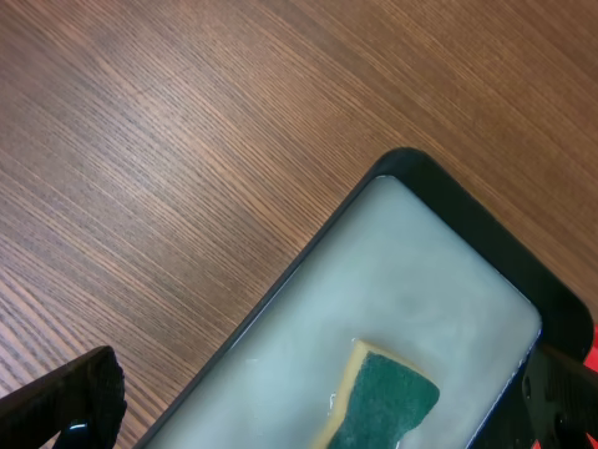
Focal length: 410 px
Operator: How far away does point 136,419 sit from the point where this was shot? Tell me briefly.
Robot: Depth: 246 mm.
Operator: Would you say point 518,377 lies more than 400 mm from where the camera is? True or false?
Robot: False.
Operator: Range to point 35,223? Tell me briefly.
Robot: Estimated at 254 mm.
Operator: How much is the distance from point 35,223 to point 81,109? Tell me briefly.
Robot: Estimated: 78 mm.
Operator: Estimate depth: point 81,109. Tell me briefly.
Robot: Depth: 268 mm.
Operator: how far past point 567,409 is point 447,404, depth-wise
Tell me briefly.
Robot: Looks like 196 mm.
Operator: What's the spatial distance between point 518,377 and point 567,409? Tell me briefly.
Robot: Approximately 238 mm.
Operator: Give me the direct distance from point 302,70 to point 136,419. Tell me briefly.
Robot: Straight line: 254 mm.
